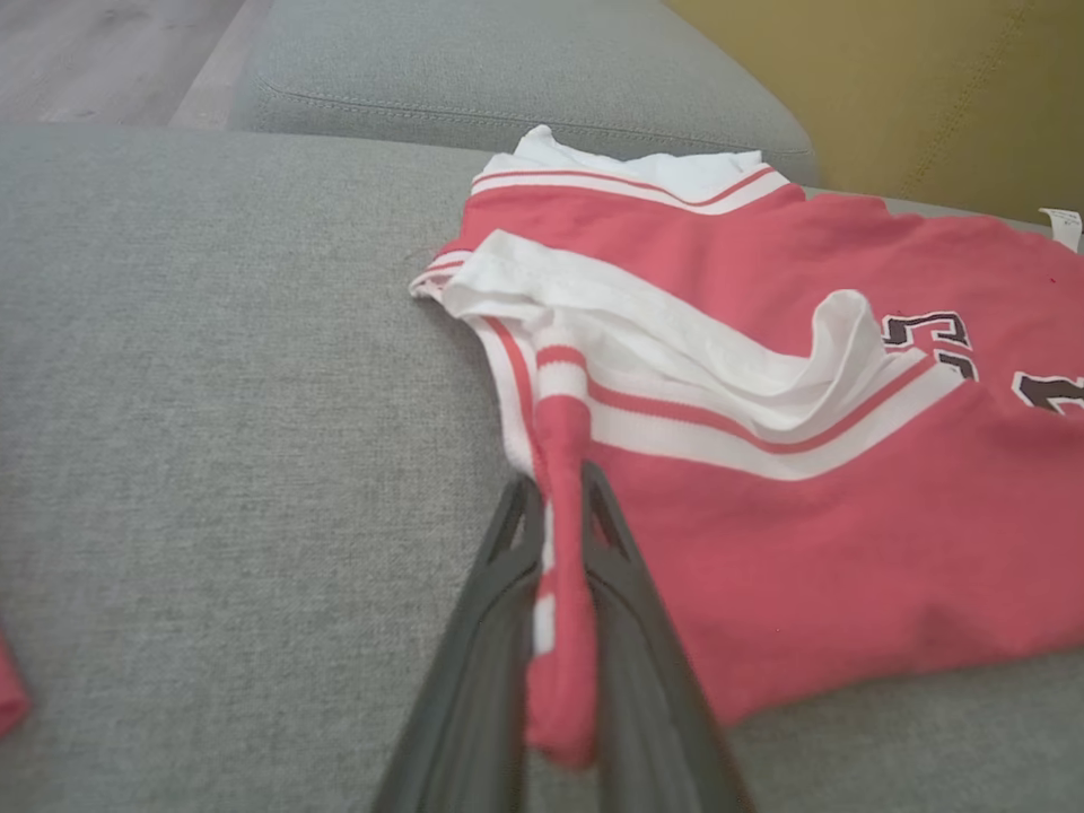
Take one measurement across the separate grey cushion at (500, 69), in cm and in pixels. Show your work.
Physical size: about 49.3 cm
Edges: (255, 46), (770, 95)
Size in pixels = sqrt((770 - 255)^2 + (95 - 46)^2) = 517 px
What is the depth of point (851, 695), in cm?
12.4
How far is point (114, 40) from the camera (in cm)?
123.3
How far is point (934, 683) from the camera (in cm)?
12.9
